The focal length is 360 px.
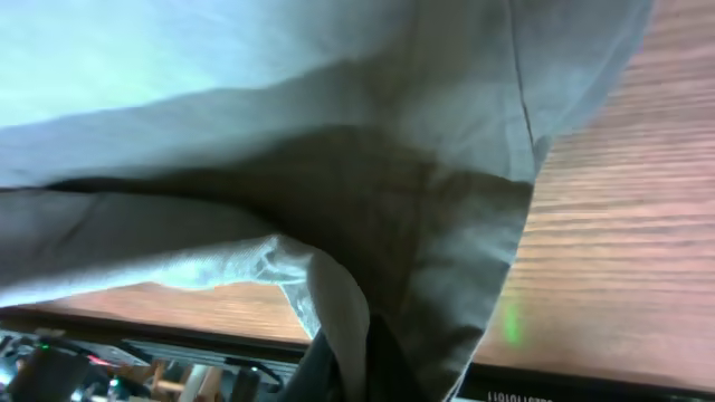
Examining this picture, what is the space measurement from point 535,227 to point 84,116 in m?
0.187

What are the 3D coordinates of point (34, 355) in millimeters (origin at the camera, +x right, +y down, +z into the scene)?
(-363, 177, 408)

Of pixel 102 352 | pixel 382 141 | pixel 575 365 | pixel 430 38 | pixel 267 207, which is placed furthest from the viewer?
pixel 102 352

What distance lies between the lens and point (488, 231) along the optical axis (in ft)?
0.448

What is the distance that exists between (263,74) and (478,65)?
0.210 ft

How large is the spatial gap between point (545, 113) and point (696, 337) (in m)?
0.190

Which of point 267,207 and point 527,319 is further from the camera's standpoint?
point 527,319

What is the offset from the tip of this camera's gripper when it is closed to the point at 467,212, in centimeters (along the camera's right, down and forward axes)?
(4.2, -3.0, 3.8)

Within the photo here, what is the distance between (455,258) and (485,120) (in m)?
0.059

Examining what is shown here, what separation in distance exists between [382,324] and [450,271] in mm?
71

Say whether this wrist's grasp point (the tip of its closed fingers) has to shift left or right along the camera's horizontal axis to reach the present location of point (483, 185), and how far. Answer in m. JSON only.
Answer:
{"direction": "right", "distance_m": 0.045}

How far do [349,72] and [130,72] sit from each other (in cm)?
7.3

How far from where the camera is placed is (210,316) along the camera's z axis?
329 millimetres

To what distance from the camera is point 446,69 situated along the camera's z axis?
101mm

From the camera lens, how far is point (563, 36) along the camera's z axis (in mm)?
89

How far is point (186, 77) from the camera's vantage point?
11.7 centimetres

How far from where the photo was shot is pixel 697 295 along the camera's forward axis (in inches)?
6.63

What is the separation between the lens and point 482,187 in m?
0.128

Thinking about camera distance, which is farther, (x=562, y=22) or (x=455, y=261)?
(x=455, y=261)

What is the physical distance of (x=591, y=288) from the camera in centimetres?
18.1

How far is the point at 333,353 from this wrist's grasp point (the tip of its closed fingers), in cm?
2.5

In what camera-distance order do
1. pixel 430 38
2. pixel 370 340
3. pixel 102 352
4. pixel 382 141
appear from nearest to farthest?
1. pixel 370 340
2. pixel 430 38
3. pixel 382 141
4. pixel 102 352

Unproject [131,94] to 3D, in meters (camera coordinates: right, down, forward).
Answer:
(-0.078, -0.037, 0.126)

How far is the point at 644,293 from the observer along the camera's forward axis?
17.5 centimetres

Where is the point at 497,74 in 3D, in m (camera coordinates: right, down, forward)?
(0.039, -0.034, 0.099)

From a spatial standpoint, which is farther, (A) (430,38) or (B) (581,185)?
(B) (581,185)

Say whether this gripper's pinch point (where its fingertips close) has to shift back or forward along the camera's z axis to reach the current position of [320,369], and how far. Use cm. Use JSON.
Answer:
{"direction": "back", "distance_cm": 3.2}
